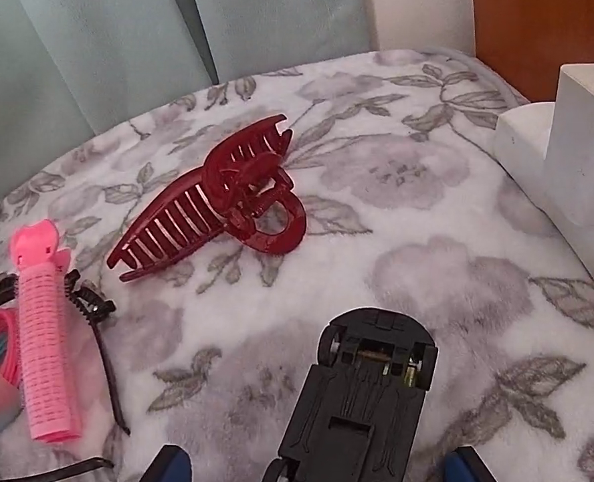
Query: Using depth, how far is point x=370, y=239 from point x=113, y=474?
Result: 6 in
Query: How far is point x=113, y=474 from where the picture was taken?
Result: 5 in
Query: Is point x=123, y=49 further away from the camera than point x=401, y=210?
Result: yes
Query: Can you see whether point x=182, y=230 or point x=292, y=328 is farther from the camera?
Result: point x=182, y=230
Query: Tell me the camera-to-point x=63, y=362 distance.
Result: 6 in
